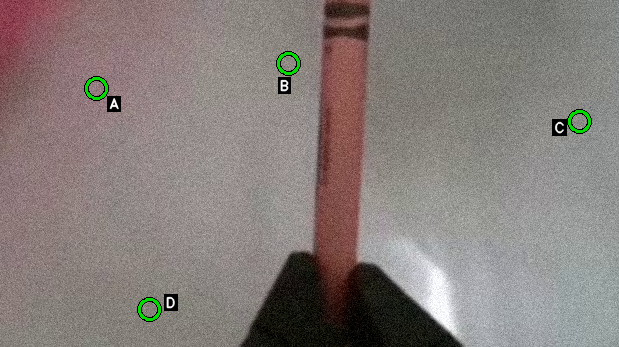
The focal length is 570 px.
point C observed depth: 25 cm
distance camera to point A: 24 cm
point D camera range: 22 cm
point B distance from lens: 25 cm
